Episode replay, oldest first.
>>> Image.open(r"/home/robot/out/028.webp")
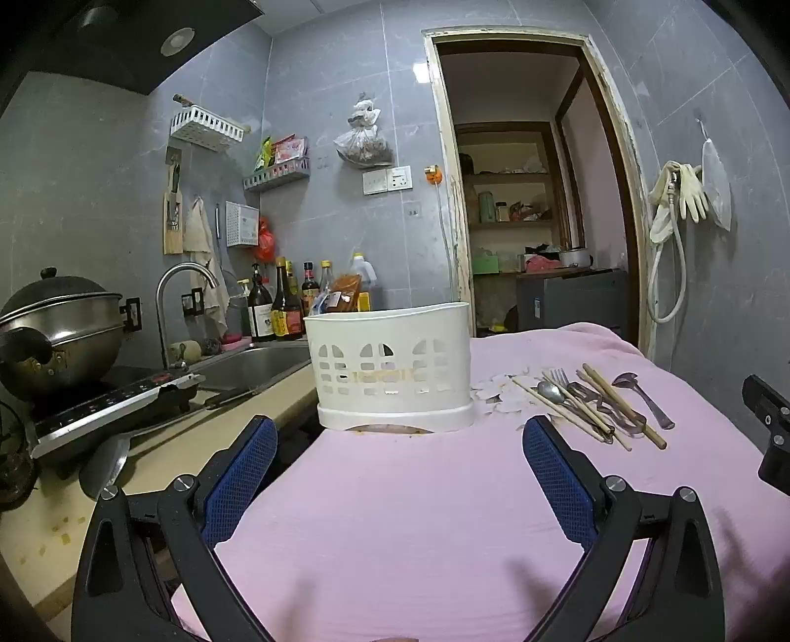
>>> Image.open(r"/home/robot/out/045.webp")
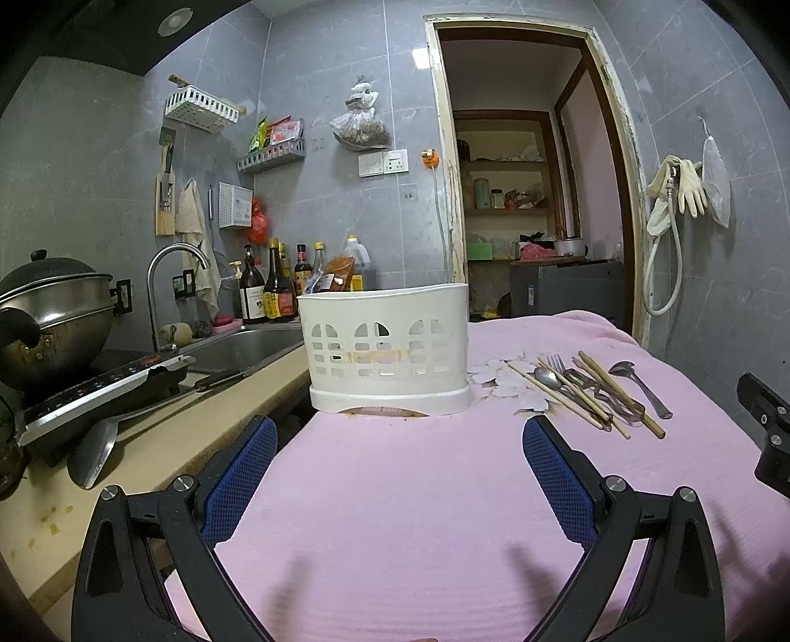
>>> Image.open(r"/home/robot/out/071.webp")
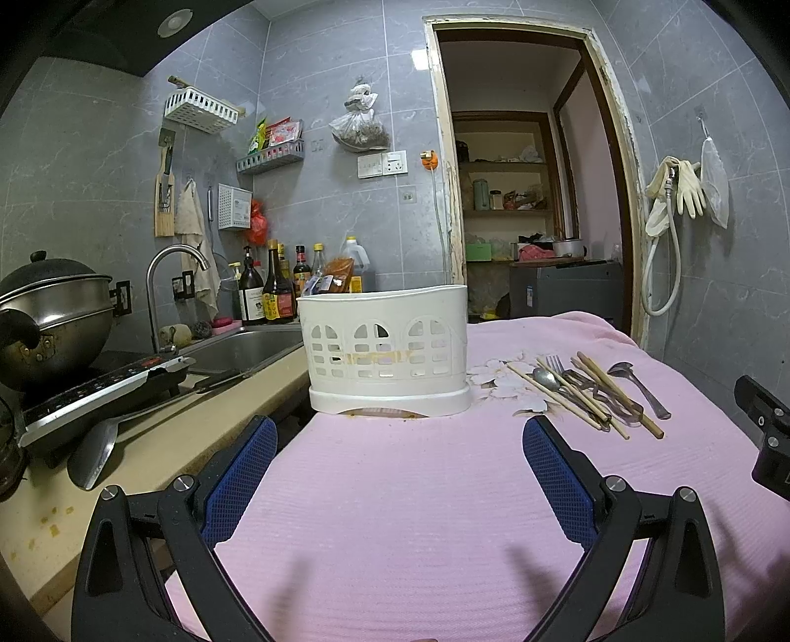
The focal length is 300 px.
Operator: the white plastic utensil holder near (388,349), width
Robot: 4.6 inches
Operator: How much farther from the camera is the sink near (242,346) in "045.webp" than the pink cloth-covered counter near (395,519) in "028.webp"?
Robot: 25.8 inches
